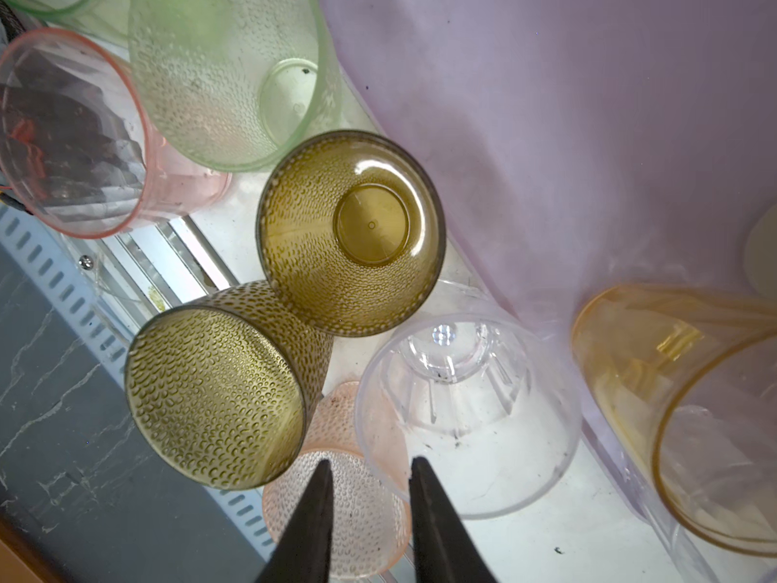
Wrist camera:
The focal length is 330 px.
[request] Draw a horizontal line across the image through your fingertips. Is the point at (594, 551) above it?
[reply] no
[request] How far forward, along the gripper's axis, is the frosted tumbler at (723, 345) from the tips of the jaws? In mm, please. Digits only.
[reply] 21
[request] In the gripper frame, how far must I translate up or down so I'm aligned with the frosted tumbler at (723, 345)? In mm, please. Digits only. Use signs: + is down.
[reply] -27
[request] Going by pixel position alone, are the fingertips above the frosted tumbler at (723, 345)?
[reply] no
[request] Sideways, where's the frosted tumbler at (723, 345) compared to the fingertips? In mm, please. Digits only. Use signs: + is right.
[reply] +113
